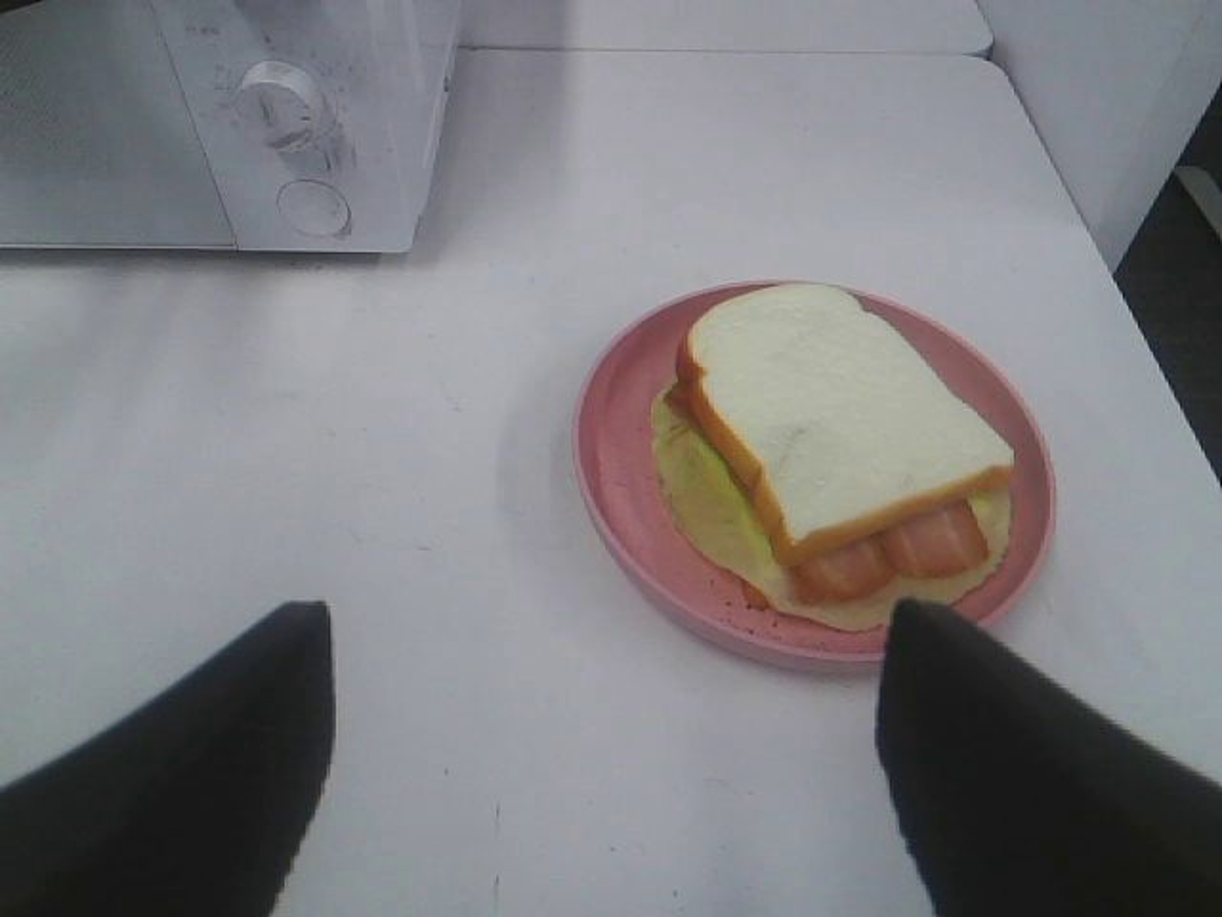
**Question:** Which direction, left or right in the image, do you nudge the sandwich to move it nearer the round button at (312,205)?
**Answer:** left

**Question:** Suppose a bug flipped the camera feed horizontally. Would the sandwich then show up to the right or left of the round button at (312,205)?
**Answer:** left

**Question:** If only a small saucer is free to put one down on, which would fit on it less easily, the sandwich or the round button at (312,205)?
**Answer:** the sandwich

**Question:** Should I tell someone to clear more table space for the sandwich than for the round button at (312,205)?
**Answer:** yes

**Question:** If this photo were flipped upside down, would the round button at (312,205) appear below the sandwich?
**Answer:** yes

